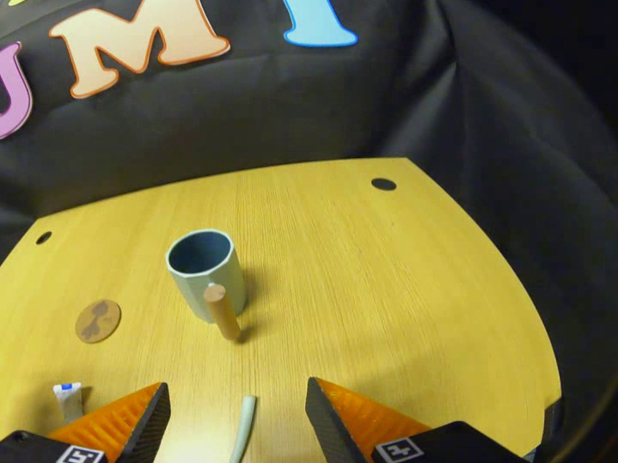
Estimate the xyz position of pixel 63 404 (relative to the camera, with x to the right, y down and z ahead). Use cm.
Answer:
(-26.6, 22.0, 15.4)

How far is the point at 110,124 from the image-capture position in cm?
47.0

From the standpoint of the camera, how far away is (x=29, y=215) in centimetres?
49.6

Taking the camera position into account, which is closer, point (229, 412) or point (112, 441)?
point (112, 441)

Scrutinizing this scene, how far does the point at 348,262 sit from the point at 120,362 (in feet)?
1.151

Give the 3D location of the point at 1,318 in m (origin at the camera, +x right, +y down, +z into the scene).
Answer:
(-0.590, 0.171, 0.250)

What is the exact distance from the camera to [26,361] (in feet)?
0.659

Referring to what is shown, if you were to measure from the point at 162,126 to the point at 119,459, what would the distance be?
2.169ft

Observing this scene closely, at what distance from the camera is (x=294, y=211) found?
0.511 m

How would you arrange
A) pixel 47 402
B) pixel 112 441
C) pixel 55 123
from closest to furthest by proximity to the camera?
pixel 112 441
pixel 47 402
pixel 55 123

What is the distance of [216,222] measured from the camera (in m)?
0.493

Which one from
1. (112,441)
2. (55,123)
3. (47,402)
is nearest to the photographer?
(112,441)

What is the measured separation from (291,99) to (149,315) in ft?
1.887

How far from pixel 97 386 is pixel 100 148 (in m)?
0.597

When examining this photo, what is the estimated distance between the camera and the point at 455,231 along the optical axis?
1.512 ft

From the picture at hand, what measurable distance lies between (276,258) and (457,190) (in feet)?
2.369

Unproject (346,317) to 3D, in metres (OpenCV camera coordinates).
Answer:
(0.050, 0.114, 0.317)

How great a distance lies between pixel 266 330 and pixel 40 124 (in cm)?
74.5

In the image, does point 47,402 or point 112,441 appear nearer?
point 112,441

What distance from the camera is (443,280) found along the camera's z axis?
1.197 feet

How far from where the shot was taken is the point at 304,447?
0.185m

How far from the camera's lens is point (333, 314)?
1.055 ft

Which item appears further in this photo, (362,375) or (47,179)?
(47,179)
